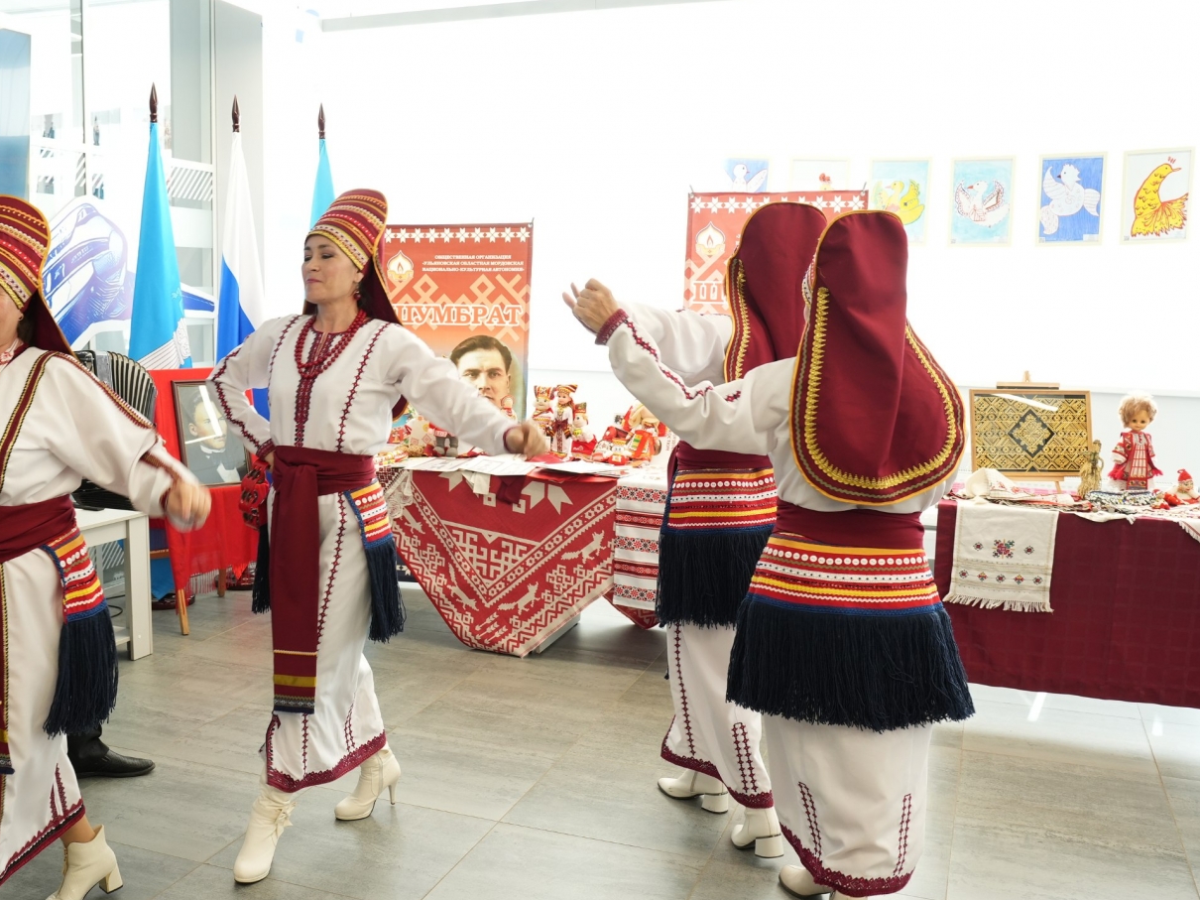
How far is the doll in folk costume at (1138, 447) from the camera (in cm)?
404.7
